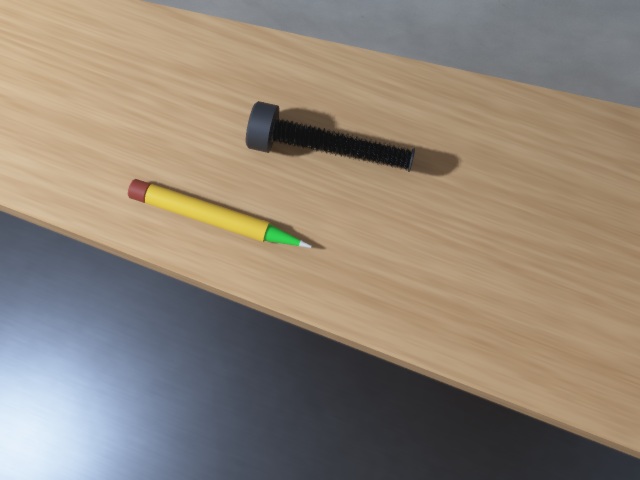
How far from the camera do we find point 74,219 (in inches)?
21.31

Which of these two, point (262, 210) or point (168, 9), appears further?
point (168, 9)

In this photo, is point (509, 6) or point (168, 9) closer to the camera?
point (509, 6)

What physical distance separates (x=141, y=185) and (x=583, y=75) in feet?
0.932

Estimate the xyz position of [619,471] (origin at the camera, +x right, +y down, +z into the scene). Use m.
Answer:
(0.454, 0.351, 1.300)

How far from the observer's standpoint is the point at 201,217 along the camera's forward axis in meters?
0.530

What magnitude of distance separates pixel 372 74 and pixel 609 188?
0.555ft

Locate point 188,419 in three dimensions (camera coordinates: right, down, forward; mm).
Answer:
(-202, 276, 1321)

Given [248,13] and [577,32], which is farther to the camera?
[248,13]

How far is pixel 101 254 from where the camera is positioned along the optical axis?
1.387 metres

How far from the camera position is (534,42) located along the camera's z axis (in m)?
0.512

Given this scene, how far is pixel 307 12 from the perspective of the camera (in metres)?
0.542

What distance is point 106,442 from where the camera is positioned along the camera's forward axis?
131.2cm

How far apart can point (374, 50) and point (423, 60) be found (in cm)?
3.3

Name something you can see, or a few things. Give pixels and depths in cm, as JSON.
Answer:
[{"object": "marker", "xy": [210, 213], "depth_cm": 52.9}]

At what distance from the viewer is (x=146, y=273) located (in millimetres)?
1379

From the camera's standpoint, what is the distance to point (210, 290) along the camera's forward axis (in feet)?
1.808

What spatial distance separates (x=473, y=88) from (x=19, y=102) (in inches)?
11.71
